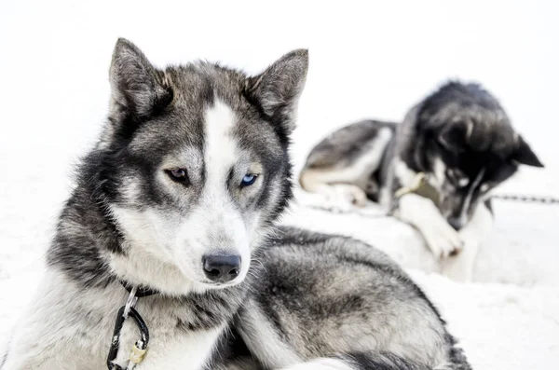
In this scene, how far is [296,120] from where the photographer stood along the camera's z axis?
2.37 metres

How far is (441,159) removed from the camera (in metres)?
5.50

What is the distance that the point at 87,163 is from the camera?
2166 millimetres

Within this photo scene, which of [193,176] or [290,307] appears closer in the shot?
[193,176]

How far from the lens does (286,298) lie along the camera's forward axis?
2523mm

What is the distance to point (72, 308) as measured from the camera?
81.5 inches

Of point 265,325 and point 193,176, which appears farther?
point 265,325

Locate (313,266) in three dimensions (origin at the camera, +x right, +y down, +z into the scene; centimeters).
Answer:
(16, 37, 267)

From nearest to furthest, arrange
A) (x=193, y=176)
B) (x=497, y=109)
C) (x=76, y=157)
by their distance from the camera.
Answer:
(x=193, y=176)
(x=76, y=157)
(x=497, y=109)

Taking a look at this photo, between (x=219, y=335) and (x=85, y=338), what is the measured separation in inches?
20.3

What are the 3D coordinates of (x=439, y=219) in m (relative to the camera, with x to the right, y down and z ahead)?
(1.44, 0.31, 5.29)

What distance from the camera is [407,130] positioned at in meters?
6.12

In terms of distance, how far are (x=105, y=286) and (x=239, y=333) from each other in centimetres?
64

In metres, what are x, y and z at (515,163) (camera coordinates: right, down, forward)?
(2.19, -0.20, 5.42)

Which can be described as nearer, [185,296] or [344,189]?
[185,296]

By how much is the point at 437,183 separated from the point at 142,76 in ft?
13.6

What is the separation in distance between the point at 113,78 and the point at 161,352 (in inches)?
37.6

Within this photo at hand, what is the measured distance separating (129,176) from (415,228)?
3.75m

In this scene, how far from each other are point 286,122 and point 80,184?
32.5 inches

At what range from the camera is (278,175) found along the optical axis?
2240 mm

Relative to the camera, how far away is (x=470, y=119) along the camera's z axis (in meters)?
5.50

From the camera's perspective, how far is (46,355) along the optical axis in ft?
6.53

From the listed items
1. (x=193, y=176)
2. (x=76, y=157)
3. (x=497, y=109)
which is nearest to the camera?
(x=193, y=176)
